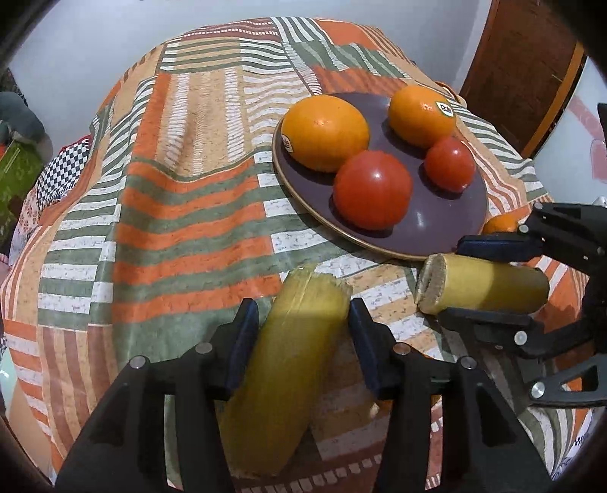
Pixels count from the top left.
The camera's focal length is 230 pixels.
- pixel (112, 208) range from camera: 5.9 in
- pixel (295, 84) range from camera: 9.6 in
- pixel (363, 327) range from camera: 3.6 in
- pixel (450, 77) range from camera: 53.1 in
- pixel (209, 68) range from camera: 9.1 in
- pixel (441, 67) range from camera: 48.8 in
